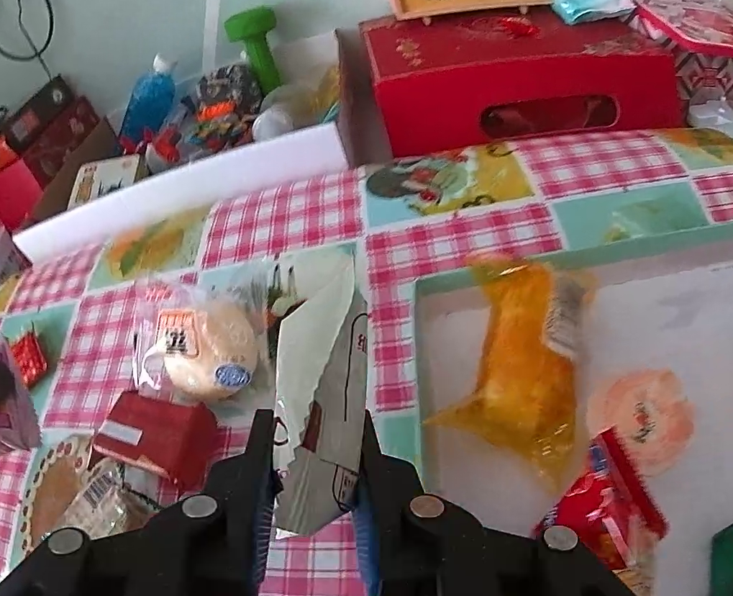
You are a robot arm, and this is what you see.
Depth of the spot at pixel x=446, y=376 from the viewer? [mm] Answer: 222 millimeters
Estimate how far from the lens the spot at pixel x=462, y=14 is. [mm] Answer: 468 millimeters
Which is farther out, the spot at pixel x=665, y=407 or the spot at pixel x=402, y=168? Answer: the spot at pixel x=402, y=168
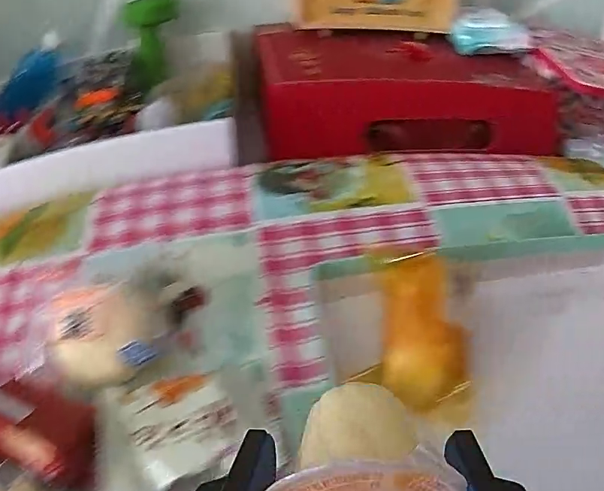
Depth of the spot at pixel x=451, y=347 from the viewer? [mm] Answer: 202 millimeters
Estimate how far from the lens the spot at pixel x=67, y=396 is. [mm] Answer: 212 millimeters
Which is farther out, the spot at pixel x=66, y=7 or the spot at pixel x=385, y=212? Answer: the spot at pixel x=66, y=7
